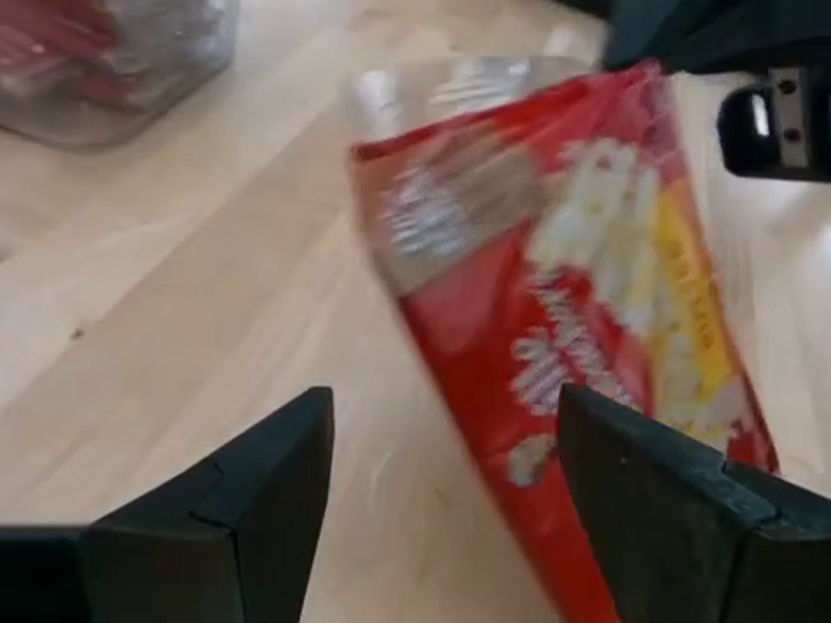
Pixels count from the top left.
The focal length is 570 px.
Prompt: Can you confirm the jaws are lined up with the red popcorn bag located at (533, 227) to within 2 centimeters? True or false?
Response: false

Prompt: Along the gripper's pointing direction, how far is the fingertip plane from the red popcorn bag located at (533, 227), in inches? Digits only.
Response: 1.6

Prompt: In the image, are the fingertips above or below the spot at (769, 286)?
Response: below

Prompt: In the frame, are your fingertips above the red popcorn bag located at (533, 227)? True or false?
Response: false

